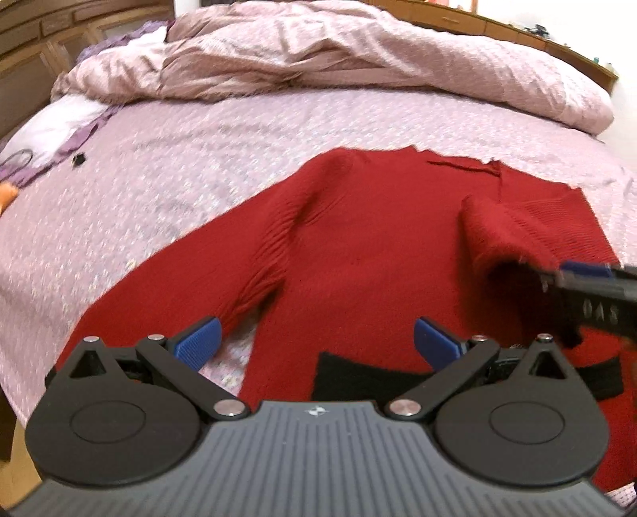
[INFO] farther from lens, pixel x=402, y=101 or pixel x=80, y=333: Pixel x=402, y=101.
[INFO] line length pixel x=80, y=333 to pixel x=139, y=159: 31.7 centimetres.
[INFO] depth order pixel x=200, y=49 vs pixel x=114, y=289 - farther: Pixel x=200, y=49.
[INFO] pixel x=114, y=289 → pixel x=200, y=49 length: 59.3 centimetres.
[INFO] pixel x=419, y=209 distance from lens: 30.8 centimetres.
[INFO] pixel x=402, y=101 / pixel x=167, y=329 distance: 60.7 centimetres.
